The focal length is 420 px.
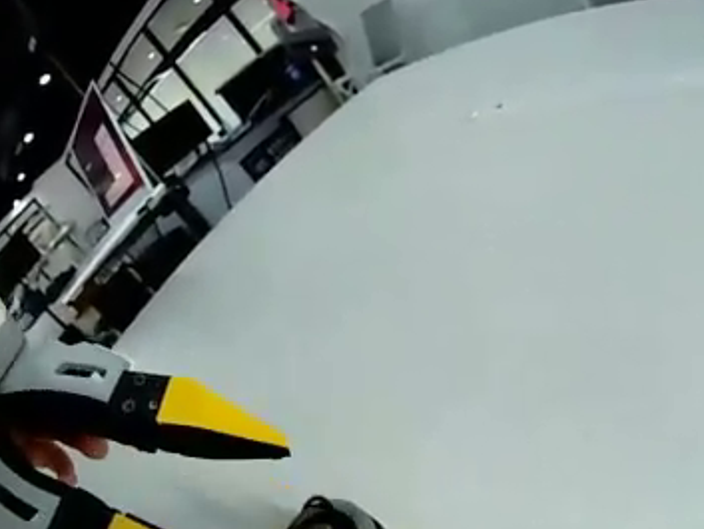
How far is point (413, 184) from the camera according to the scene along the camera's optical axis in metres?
0.372

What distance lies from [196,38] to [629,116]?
4234 millimetres

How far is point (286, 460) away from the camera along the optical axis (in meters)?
0.192

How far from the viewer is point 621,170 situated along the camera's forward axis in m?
0.230

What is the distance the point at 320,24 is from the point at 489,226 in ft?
8.008

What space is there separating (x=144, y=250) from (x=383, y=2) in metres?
2.121

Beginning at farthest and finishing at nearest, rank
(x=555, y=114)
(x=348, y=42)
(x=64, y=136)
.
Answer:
1. (x=64, y=136)
2. (x=348, y=42)
3. (x=555, y=114)

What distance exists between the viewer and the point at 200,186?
2.070m

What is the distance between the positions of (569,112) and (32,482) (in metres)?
0.441

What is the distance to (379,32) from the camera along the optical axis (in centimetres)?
208.4

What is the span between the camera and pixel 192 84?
3.861 meters

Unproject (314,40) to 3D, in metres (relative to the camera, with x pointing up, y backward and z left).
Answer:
(1.334, -2.243, 0.207)

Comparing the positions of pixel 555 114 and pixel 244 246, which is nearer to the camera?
pixel 555 114

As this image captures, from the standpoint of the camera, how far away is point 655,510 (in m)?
0.089

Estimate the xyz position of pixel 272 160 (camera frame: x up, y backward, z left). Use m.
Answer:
(0.571, -2.222, 0.424)

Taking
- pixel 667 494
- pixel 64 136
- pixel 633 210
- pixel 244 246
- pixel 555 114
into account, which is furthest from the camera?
pixel 64 136

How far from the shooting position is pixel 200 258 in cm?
59.2

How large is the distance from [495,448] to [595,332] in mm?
66

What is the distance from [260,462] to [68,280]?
2.618 feet

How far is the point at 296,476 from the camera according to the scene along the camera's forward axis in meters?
0.181

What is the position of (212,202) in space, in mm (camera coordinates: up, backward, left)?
(338, -2110, 720)

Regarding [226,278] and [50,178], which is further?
[50,178]

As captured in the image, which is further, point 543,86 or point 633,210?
point 543,86
